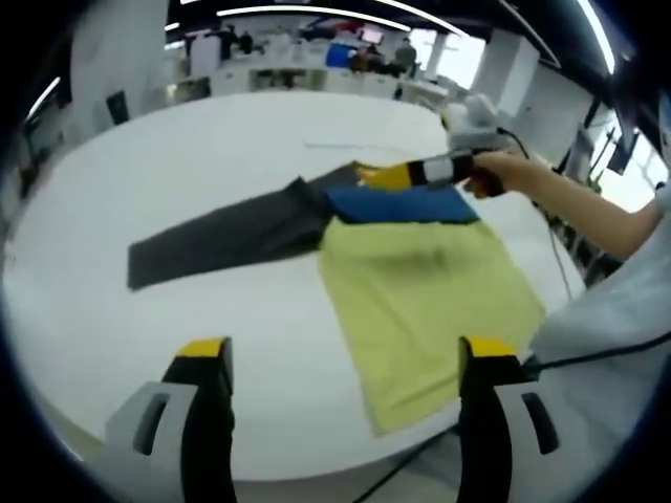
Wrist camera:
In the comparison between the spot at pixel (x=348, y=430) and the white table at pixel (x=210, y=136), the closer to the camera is the spot at pixel (x=348, y=430).
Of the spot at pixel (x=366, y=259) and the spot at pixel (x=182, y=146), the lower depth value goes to the spot at pixel (x=366, y=259).
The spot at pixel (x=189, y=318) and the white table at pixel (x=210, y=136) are 49.4 cm apart.
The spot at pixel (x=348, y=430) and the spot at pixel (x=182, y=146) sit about 67.3 cm from each other.
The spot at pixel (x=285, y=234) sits 30.3 cm from the camera.
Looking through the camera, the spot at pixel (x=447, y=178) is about 22.2 cm away.
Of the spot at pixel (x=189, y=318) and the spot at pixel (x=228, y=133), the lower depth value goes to the spot at pixel (x=189, y=318).
